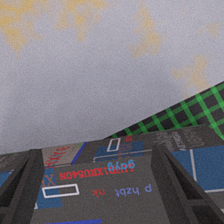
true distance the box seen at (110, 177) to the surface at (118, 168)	6 mm
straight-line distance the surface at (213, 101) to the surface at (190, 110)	12 mm
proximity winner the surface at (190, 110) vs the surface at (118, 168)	the surface at (118, 168)
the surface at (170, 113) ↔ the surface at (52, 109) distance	69 mm
